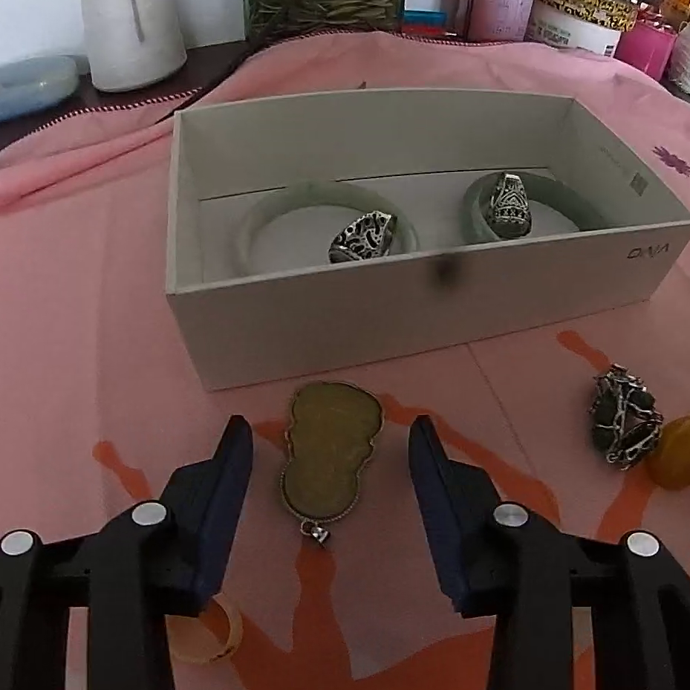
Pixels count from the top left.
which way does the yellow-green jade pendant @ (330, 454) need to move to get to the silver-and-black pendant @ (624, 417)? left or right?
right
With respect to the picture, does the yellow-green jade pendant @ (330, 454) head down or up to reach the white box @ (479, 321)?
up
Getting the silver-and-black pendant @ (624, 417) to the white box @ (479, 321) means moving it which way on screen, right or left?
left
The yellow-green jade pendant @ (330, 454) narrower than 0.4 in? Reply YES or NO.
NO
